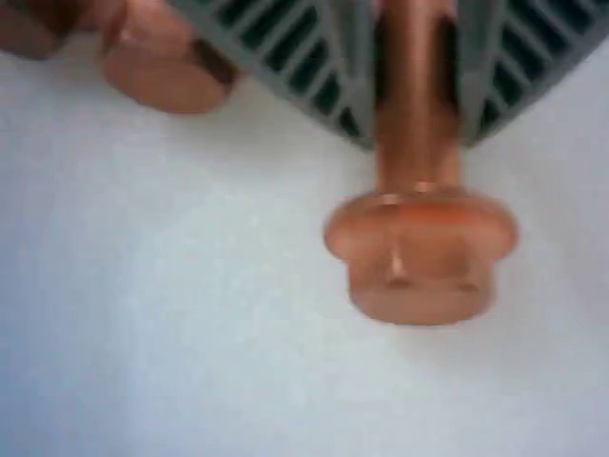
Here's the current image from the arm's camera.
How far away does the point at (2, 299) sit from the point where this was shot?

0.149 metres

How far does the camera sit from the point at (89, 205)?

0.137 metres

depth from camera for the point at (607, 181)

0.123 metres

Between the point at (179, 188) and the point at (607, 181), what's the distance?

0.126 metres

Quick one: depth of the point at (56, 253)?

0.143 metres

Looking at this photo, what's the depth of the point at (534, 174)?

0.124 metres

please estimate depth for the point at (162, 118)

0.128 metres

